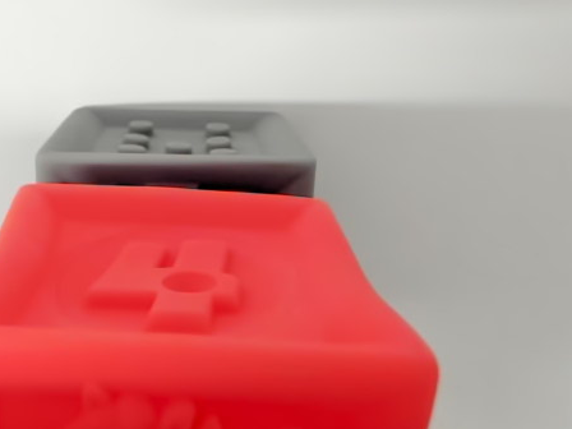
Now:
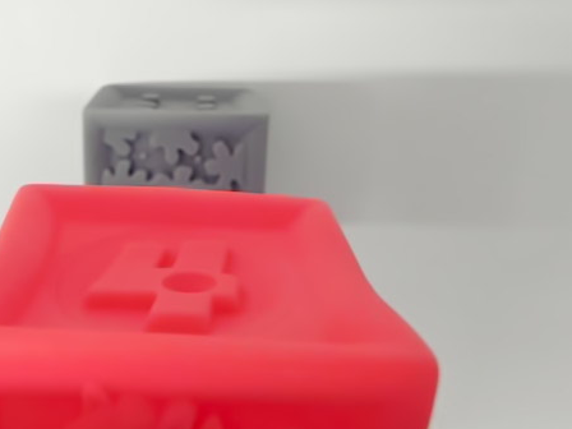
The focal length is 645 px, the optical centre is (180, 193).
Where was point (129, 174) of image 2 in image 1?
hidden
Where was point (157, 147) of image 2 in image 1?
hidden
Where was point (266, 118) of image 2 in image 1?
[311, 161]
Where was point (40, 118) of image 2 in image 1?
out of view
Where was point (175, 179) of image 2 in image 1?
hidden
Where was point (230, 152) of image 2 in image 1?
hidden
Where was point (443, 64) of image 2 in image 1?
[544, 77]
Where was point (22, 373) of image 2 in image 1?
moved
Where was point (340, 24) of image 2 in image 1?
[403, 23]
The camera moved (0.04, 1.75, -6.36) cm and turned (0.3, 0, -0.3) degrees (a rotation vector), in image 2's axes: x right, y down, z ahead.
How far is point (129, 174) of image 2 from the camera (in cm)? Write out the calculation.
Match in image 1: hidden, so can't triangulate
Estimated depth ≈ 19.3 cm
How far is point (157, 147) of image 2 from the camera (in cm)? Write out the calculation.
Match in image 1: hidden, so can't triangulate
Estimated depth ≈ 19.1 cm
